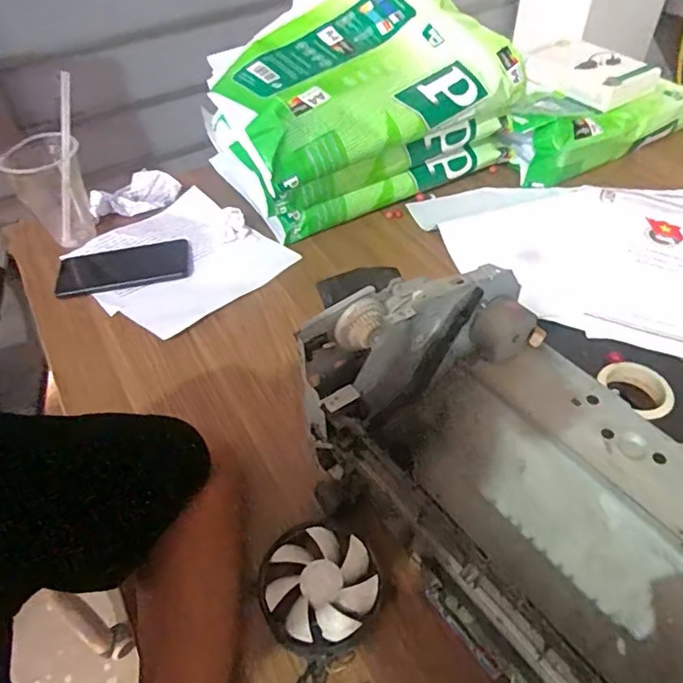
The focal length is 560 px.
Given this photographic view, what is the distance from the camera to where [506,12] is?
1635mm

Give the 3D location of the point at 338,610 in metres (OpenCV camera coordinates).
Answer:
(-0.002, 0.195, 0.407)

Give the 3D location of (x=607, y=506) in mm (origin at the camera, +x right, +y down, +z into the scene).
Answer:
(188, 116, 396)

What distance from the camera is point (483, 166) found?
0.80 m

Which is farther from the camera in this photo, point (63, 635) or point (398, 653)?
point (63, 635)

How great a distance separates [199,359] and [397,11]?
0.49 metres

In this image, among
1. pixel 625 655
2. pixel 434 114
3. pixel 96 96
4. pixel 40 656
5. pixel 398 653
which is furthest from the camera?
pixel 96 96

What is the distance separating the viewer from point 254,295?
650mm

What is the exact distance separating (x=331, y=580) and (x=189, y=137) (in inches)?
45.13

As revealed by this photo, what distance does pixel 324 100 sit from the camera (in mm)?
620

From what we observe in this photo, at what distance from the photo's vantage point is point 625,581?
375 millimetres

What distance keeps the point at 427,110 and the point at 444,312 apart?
1.155 feet

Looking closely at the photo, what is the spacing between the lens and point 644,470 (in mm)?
409

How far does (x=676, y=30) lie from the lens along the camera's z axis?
64.67 inches

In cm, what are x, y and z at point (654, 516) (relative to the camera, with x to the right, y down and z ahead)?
(21.6, 12.1, 38.7)

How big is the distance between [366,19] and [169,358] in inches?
18.95

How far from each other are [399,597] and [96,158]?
118.6 centimetres

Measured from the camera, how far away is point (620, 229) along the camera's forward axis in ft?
2.30

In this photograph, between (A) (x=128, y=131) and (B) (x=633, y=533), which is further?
(A) (x=128, y=131)

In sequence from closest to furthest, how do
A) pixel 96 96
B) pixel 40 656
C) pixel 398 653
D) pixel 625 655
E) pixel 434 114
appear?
pixel 625 655, pixel 398 653, pixel 434 114, pixel 40 656, pixel 96 96

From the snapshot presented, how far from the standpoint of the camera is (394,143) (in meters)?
0.64

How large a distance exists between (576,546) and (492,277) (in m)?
0.20

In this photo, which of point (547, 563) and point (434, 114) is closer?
point (547, 563)
